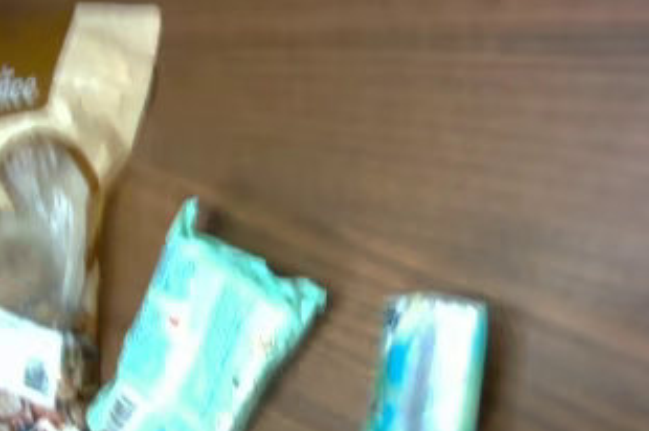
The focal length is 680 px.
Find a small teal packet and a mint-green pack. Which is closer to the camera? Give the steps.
Small teal packet: pixel (434, 333), depth ~ 22.9 cm
Mint-green pack: pixel (225, 316), depth ~ 27.2 cm
Compare the depths: 22.9 < 27.2
Closer: small teal packet
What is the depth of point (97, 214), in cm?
33.7
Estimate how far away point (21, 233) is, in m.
0.344
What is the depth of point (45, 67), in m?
0.321
